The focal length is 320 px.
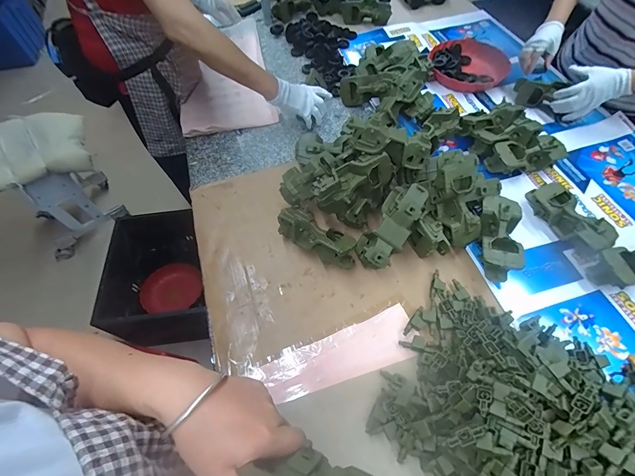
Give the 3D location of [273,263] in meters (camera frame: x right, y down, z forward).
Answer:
(-0.094, 0.055, 0.682)

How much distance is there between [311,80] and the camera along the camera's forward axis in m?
0.896

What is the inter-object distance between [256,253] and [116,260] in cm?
76.4

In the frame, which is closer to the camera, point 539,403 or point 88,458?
point 88,458

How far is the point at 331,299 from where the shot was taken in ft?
2.104

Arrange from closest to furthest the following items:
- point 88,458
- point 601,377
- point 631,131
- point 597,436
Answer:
point 88,458 < point 597,436 < point 601,377 < point 631,131

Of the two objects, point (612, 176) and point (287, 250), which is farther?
point (612, 176)

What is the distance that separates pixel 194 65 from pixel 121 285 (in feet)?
2.665

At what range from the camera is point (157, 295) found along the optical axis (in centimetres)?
126.7

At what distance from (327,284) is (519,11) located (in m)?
1.465

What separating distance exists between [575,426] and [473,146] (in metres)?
0.613

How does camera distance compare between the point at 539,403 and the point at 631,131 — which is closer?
the point at 539,403

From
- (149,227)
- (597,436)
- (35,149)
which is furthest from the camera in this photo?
(149,227)

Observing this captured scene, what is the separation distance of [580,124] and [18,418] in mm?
1171

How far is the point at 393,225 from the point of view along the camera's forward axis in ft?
2.037

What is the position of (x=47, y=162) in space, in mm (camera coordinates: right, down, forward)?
(-851, -239, 995)

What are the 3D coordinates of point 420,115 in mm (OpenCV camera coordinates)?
(263, -312, 805)

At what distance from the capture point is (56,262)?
1.317m

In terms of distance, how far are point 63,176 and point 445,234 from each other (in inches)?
47.75

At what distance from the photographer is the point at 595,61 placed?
809 millimetres

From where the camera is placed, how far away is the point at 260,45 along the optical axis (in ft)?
3.600

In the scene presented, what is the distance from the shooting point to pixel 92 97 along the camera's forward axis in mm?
781

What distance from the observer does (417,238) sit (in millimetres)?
665
